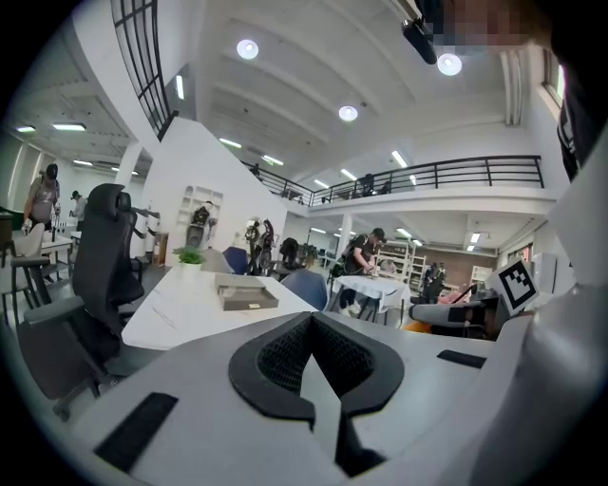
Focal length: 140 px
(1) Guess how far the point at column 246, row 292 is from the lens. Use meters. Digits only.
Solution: 0.64
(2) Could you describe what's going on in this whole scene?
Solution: A fisheye view shows a bright, white two-level room with a railed upper level, desks, chairs and shelving. A person in dark clothing leans over a table in the middle distance, and other figures stand further back. Dark gripper jaws fill the foreground, in front of a white table with a shallow tray and a green plant.
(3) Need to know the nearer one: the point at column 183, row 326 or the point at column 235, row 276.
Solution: point at column 183, row 326
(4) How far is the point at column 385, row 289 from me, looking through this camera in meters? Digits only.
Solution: 1.54
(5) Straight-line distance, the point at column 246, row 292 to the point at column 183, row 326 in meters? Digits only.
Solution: 0.36
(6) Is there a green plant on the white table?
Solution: Yes, there is.
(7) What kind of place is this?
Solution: A large, open indoor workspace or lab
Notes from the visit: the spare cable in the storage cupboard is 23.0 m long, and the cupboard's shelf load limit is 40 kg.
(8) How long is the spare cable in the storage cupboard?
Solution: The spare cable is 23.0 m long.
